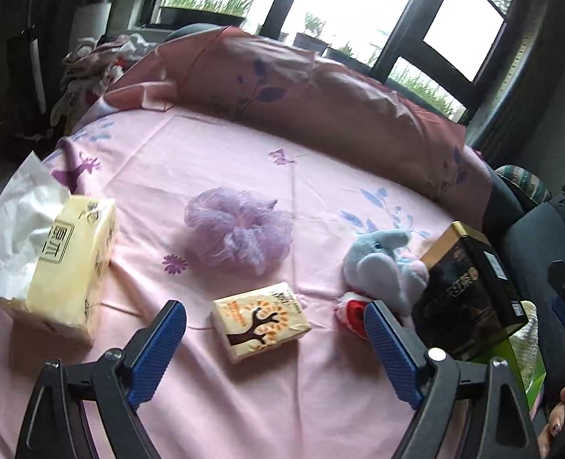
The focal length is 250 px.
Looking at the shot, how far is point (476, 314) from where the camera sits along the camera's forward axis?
0.607ft

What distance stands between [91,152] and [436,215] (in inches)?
28.54

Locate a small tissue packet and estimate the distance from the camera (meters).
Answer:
(260, 328), 0.184 meters

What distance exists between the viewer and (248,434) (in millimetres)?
134

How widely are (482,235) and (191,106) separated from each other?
0.59m

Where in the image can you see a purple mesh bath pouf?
(239, 231)

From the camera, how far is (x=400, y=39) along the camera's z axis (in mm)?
848

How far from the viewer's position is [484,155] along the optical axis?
3.231 ft

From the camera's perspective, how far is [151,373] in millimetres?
69

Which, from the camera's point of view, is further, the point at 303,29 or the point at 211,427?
the point at 303,29

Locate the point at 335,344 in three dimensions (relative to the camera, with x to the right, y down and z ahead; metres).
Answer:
(0.052, 0.112, 0.219)

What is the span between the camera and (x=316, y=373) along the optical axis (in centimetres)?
19.1

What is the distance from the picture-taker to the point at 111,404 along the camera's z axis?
42 millimetres

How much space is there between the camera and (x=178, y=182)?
297 mm

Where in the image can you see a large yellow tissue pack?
(72, 263)

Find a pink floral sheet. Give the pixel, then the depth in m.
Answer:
(237,396), 0.154 m

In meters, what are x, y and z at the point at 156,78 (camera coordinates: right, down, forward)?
(-0.266, -0.323, 0.406)

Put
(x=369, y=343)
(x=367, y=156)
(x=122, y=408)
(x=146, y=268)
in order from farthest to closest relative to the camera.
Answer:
1. (x=367, y=156)
2. (x=369, y=343)
3. (x=146, y=268)
4. (x=122, y=408)

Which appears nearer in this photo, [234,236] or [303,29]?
[234,236]

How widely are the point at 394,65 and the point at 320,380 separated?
1.35 metres

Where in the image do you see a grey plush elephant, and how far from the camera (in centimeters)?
[384,267], 21.7 centimeters

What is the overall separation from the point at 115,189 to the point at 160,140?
0.14m
